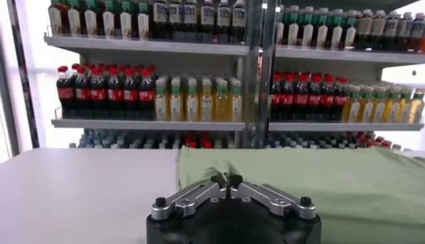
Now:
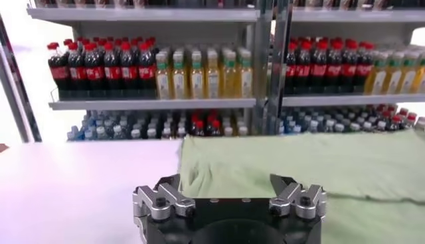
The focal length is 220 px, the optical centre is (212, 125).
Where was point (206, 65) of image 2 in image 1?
[200, 91]
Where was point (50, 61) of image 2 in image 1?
[58, 82]
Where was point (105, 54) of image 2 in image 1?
[109, 78]
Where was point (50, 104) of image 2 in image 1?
[52, 121]
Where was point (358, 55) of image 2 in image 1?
[335, 87]
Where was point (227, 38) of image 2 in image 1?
[220, 69]
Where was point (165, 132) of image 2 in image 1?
hidden
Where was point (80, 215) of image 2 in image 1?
[95, 199]
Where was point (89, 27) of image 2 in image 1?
[96, 55]
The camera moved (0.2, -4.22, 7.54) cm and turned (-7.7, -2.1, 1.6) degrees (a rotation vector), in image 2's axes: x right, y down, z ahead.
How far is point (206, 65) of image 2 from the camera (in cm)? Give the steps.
Match in image 1: (200, 91)
Lens distortion: small
With the camera's turn undone = (200, 91) rotated by (7.7, 2.1, -1.6) degrees = (206, 60)
Disparity in y = 60 - 65 = -5 px, too small to triangulate
Estimated depth ≈ 95.7 cm
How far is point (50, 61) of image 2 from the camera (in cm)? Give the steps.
Match in image 1: (58, 82)
Lens distortion: small
With the camera's turn undone = (58, 82) rotated by (7.7, 2.1, -1.6) degrees = (63, 56)
Disparity in x = 63 - 50 = 13 px
Pixels from centre = 63 - 212 = -149 px
Depth = (focal length × move right - pixels from centre × move ahead) / disparity = (220 × 0.2 - (-149) × 7.54) / 13 = (44 - (-1123.46)) / 13 = 1167.46 / 13 = 89.8 cm
